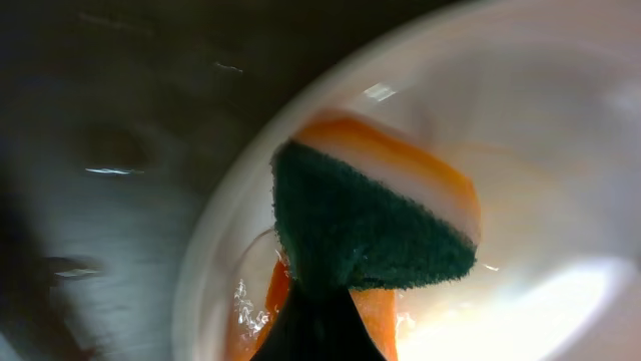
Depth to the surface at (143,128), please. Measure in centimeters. I'd say 8.4 centimeters.
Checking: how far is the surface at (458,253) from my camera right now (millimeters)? 112 millimeters from the camera.
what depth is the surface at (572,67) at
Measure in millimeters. The camera is 98 millimeters from the surface at (572,67).
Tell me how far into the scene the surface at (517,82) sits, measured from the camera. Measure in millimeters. Somewhere near 98 millimeters.
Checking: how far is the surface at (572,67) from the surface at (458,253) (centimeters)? Close to 6.7 centimeters.
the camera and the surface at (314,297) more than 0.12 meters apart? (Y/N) N
